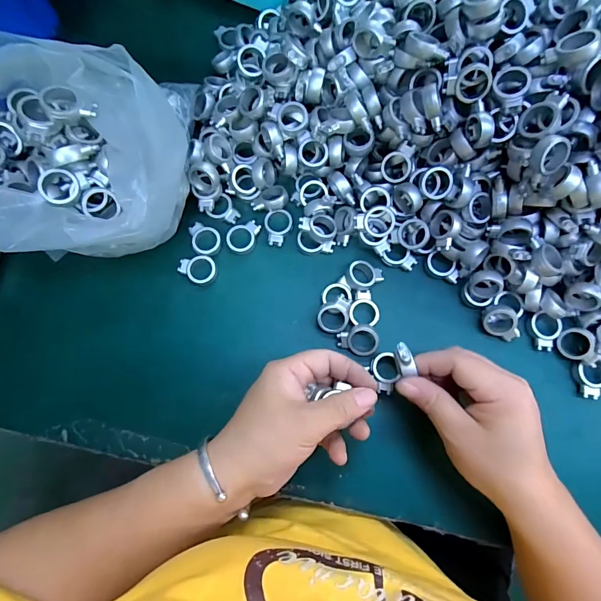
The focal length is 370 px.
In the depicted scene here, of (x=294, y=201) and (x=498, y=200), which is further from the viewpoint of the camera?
(x=294, y=201)

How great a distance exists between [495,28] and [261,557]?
38.2 centimetres

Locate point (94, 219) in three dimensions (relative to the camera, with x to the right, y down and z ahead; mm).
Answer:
(-147, -58, 266)

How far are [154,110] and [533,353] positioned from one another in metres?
0.36

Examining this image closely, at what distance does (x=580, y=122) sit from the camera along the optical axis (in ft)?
0.90

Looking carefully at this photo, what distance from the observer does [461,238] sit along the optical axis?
321mm

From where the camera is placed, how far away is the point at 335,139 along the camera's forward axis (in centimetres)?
32.1

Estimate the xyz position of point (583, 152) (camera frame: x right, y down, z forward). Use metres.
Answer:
(0.212, -0.111, 0.280)

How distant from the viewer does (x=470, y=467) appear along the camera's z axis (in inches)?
9.42

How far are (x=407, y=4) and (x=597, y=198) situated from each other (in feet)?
0.67

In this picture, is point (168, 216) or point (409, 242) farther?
point (409, 242)

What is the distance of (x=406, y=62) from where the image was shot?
294 mm

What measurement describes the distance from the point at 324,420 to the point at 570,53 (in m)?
0.30

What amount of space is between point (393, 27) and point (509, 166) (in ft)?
0.47

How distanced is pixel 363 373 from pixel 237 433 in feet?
0.31

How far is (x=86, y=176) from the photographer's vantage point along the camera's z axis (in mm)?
270

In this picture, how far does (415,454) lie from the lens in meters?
0.31

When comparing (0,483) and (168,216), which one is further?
(0,483)

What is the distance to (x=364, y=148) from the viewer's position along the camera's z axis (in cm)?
31.7

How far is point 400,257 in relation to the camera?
0.33 m

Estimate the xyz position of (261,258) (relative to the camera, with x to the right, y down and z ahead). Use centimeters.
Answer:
(-3.6, -3.8, 34.1)
